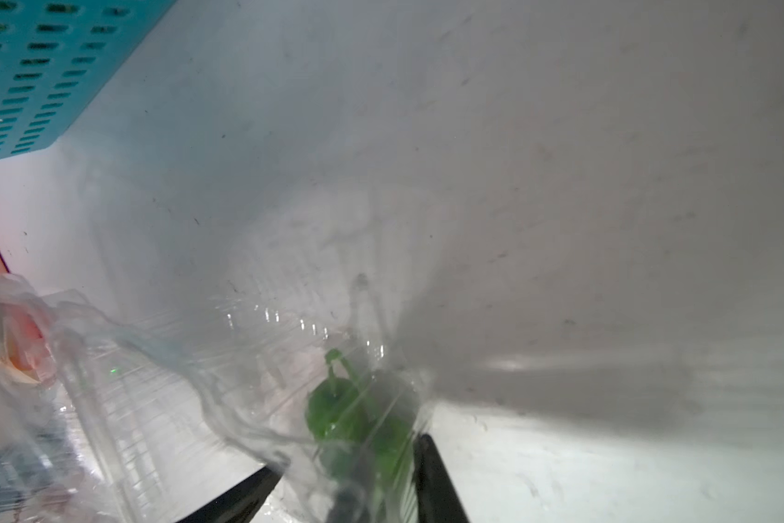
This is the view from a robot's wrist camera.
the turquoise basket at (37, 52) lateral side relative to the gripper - left
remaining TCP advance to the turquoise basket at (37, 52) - 6.2 centimeters
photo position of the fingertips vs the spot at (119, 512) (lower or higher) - higher
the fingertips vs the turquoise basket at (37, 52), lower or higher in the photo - lower
